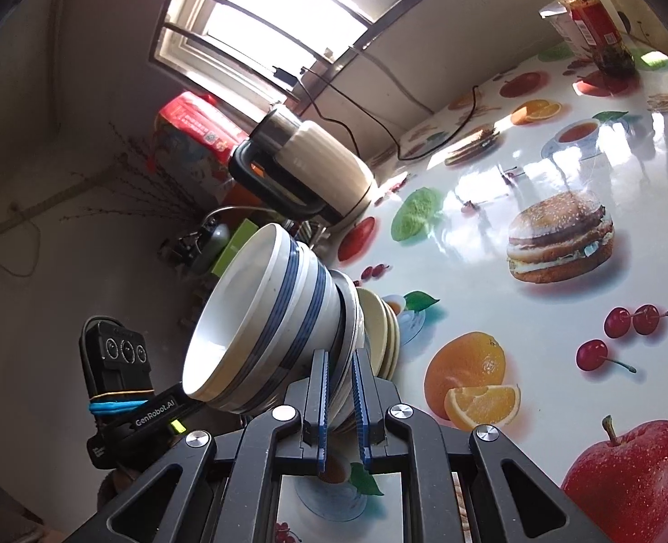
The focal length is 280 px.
**Depth to the spot at pixel 366,493, please.
1: 0.557 m
2: 0.163 m
3: 0.301 m**
2

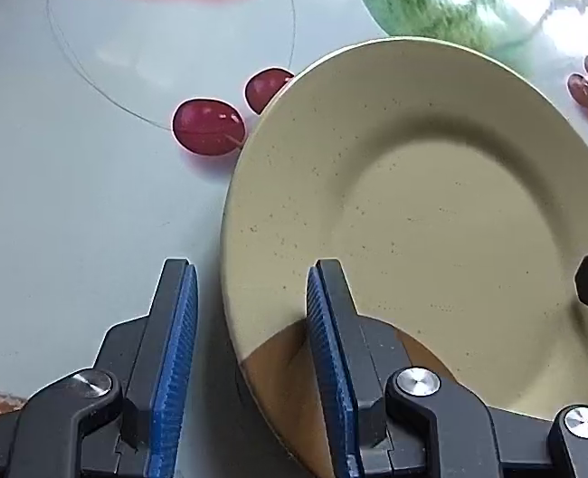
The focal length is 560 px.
**Depth to the spot at pixel 1,205, please.
1: 0.080 m
2: 0.126 m**
2

